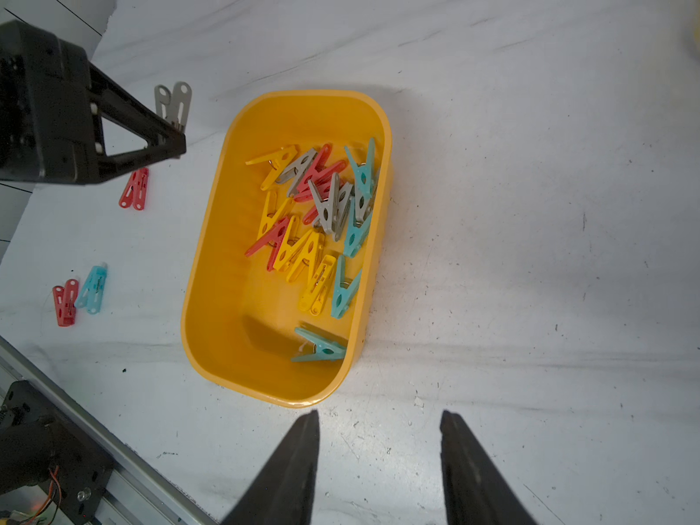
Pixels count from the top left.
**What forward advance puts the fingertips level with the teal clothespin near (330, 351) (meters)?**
0.150

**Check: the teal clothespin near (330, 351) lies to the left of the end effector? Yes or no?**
Yes

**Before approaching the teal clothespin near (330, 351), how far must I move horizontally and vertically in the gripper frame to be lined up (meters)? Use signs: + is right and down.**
-0.050, 0.105

